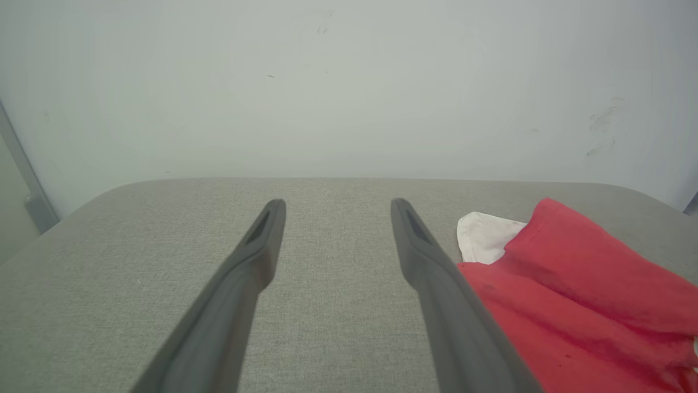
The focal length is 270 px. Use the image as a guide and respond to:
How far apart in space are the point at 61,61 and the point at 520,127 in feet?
3.39

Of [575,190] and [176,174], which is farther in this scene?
[176,174]

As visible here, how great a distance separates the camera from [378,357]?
0.695 feet

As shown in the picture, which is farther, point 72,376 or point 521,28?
point 521,28

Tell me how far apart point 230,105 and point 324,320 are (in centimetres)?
51.0

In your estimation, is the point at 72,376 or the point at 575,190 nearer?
the point at 72,376

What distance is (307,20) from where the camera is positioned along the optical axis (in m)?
0.52

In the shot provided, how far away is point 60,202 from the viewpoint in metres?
0.65

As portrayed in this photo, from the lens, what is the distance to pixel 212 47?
523 millimetres

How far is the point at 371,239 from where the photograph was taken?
32.9cm

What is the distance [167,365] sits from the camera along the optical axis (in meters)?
0.05

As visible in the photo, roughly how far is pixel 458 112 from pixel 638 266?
19.08 inches

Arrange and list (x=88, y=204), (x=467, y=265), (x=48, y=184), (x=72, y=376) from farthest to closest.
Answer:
(x=48, y=184) > (x=88, y=204) > (x=467, y=265) > (x=72, y=376)

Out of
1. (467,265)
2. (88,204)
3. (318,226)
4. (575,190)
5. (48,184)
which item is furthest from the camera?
(48,184)

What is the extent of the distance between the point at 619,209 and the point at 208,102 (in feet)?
2.71

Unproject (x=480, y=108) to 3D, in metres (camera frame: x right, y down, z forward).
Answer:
(0.317, -0.190, 0.622)

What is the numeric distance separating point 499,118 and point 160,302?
728 millimetres

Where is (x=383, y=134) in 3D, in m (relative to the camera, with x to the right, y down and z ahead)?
(0.088, -0.129, 0.633)

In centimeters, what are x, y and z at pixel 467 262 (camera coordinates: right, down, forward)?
(13.4, 8.2, 29.2)

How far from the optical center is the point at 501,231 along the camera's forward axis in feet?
1.01

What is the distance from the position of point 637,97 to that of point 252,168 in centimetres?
99.8

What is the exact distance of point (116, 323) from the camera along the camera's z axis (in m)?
0.22

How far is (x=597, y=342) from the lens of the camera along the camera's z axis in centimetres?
19.2
